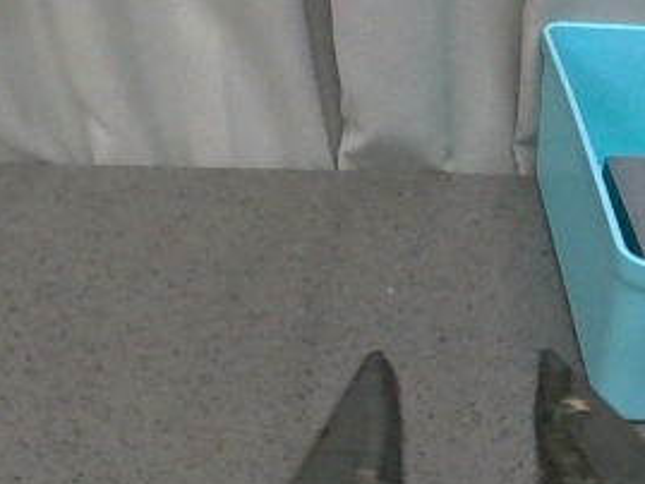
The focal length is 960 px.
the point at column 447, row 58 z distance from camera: 23.2 inches
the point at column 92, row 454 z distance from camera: 17.3 inches
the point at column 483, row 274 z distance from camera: 21.4 inches
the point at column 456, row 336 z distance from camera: 19.8 inches
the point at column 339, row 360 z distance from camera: 19.2 inches
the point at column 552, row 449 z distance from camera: 3.4 inches
